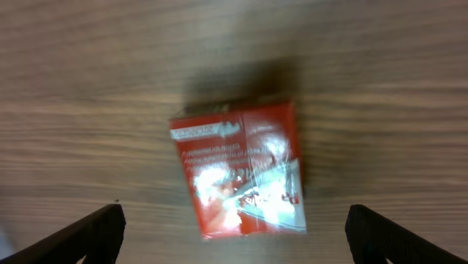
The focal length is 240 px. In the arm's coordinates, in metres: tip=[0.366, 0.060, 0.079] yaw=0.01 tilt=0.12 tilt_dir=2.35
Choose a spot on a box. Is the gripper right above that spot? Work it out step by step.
Box: pixel (235, 138)
Spot straight below the gripper: (238, 164)
Offset right in the picture ≈ -0.003 m
Offset up in the picture ≈ 0.016 m
Picture right, in the arm's axes = (cos(yaw), sin(yaw)) = (cos(0.01), sin(0.01)) = (1.000, 0.010)
Picture up, in the arm's axes = (-sin(yaw), cos(yaw)) = (-0.010, 1.000)
Move = offset right · picture right + offset up · picture up = -0.003 · (1.000, 0.010) + 0.016 · (-0.010, 1.000) = (-0.003, 0.016) m
New position = tip + move = (0.366, 0.060) + (-0.003, 0.016) = (0.363, 0.076) m
Distance to move = √((-0.003)² + 0.016²) = 0.016 m
Lined up (within 0.02 m)? 0.016 < 0.02, so yes
